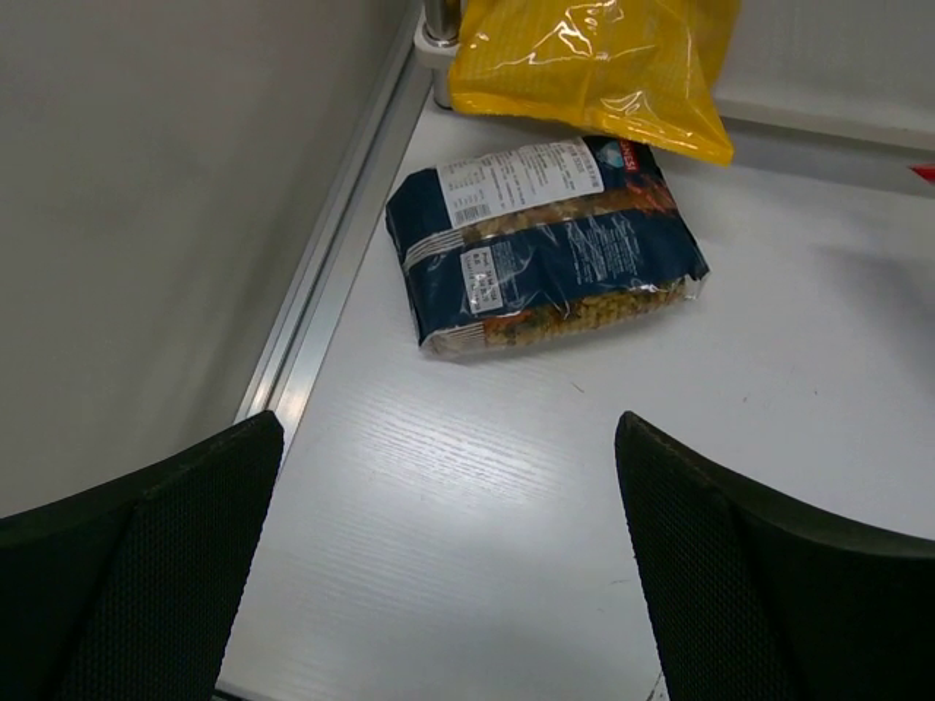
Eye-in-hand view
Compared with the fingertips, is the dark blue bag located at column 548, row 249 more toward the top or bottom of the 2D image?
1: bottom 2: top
2: top
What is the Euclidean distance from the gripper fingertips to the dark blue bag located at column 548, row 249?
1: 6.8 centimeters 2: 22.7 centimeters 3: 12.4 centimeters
2: 22.7 centimeters
